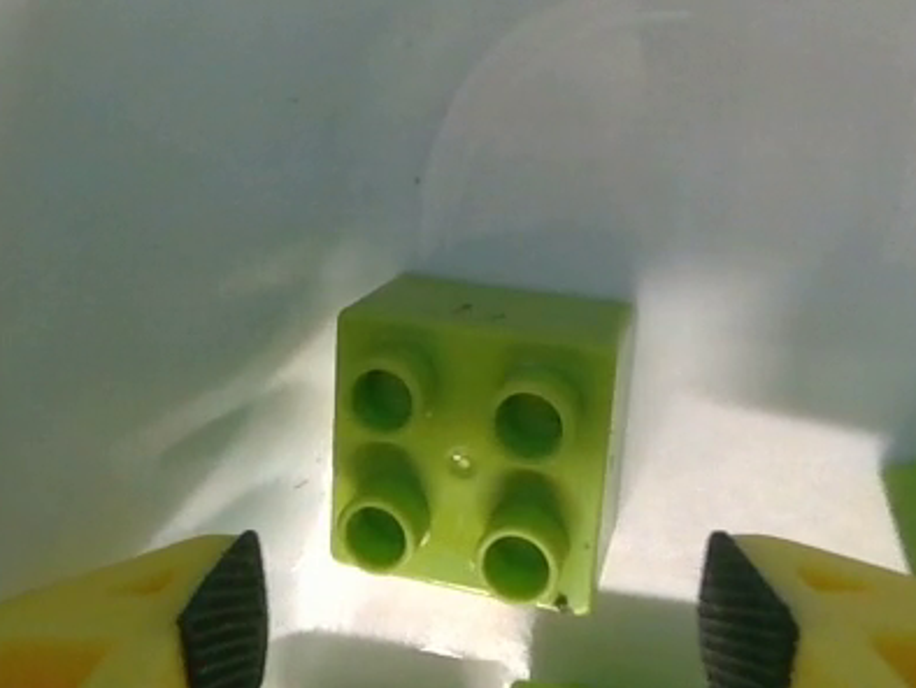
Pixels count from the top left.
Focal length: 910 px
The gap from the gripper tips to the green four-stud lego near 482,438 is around 0.6 inches.
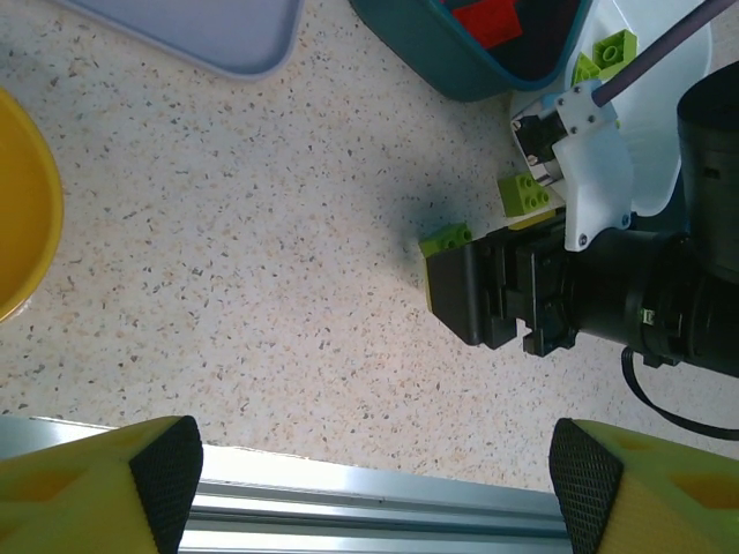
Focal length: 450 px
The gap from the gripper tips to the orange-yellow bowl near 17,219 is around 6.6 inches.
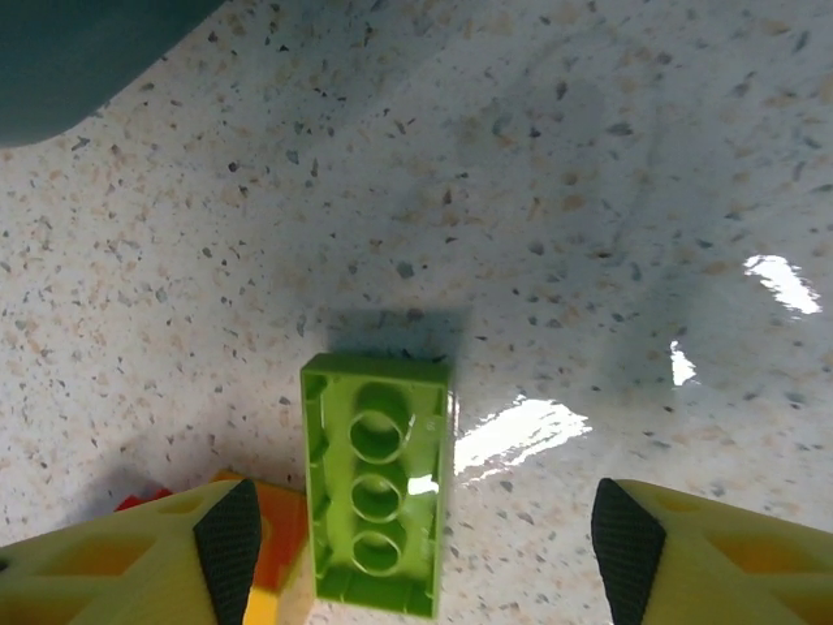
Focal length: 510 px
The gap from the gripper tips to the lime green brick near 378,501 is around 1.1 inches.
